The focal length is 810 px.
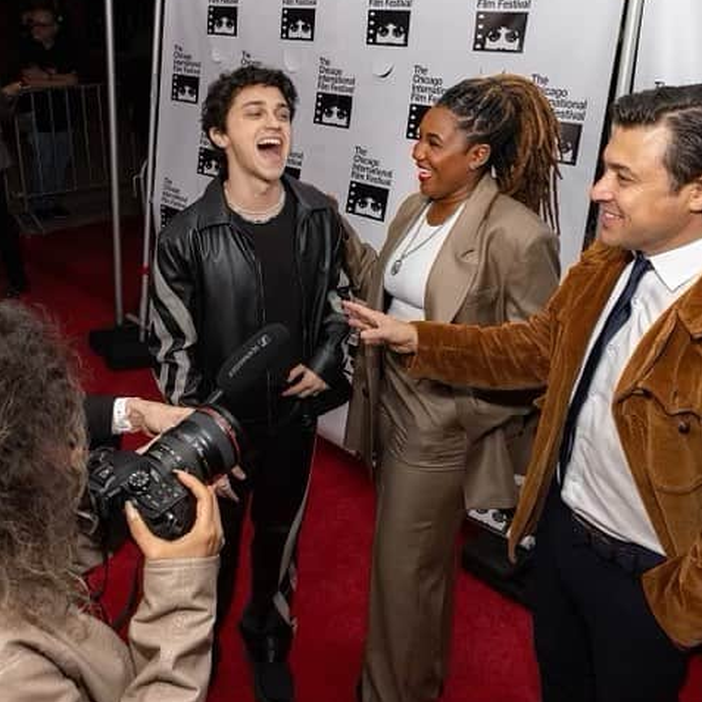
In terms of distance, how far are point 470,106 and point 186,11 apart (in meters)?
2.05

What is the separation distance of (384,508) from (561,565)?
419mm

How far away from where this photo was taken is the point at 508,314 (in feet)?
5.41

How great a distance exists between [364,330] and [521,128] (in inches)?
20.8

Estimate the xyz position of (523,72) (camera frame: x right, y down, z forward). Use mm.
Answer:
(427, -696, 2063)

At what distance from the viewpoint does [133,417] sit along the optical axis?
1.46 m

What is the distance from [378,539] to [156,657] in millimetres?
952

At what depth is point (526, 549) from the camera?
2.29m

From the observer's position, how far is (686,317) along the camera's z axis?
111 centimetres

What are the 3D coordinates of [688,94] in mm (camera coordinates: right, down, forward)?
(440, -337, 1106)

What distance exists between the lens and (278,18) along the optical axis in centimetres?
280

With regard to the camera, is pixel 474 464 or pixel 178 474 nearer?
pixel 178 474

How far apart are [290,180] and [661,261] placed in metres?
0.87

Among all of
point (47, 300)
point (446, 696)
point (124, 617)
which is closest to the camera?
point (124, 617)

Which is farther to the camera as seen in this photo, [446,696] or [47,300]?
[47,300]

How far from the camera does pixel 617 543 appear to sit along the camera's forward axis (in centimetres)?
130

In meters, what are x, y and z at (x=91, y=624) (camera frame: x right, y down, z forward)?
(-0.26, 0.28, 0.81)

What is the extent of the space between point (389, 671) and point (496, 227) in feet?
3.17

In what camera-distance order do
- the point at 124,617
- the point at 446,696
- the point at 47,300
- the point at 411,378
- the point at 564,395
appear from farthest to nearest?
the point at 47,300
the point at 446,696
the point at 411,378
the point at 564,395
the point at 124,617

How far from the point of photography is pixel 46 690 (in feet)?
2.32

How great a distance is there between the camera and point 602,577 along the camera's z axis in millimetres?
1334

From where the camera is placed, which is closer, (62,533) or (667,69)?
(62,533)

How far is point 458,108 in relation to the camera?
1596 mm
